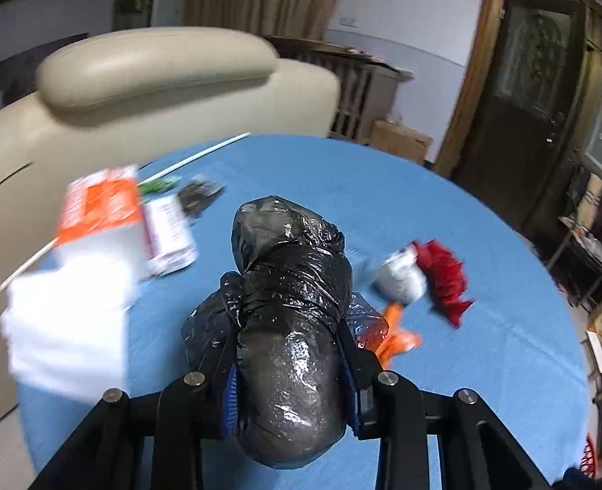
The surface at column 485, row 131 lies at a distance from the surface at column 276, row 325 of about 254 cm.
Behind the surface at column 276, row 325, at a greater camera distance, sits the surface at column 82, row 164, by 25 cm.
From the camera, the surface at column 322, row 29 is more distant than the surface at column 147, row 322 by 194 cm.
Looking through the camera, the surface at column 129, row 184 is about 24 cm away.
